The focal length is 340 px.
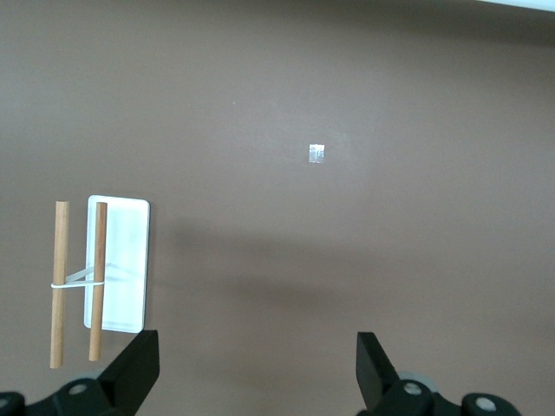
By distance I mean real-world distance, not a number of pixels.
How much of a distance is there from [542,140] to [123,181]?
71.3 cm

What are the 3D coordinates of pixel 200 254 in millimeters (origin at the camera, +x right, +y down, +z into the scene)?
(-140, 75, 592)

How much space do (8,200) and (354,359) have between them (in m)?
0.681

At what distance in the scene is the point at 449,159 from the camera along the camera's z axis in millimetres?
562

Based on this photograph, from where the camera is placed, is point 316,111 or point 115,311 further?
point 115,311

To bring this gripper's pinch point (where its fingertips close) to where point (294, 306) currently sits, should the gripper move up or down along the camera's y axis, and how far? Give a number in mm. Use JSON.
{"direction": "down", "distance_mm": 106}

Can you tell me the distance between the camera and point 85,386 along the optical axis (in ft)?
0.342

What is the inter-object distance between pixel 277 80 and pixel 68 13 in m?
0.369

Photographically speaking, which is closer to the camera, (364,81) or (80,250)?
(364,81)

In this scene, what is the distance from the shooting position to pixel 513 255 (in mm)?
574

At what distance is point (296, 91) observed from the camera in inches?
22.03

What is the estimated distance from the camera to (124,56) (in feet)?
1.849

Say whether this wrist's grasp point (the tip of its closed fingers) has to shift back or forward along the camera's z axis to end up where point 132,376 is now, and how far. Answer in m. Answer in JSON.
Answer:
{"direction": "back", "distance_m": 0.041}

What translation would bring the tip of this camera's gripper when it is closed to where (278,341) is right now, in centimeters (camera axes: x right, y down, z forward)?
(0.8, 17.2, 43.8)

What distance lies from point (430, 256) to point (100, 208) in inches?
21.06

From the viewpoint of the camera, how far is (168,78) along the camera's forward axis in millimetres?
564

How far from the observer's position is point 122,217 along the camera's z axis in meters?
0.585

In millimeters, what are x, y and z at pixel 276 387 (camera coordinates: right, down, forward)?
(-7, 323, 612)

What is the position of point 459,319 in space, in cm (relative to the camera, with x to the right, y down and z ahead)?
(31.5, 19.0, 58.7)

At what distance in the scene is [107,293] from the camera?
1.962 feet

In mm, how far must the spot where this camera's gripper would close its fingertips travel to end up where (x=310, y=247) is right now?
425

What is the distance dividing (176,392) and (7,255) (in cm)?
39.7

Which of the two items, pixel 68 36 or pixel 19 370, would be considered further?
pixel 19 370

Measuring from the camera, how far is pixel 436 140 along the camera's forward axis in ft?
1.836

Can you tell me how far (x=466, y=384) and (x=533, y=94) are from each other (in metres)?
0.513
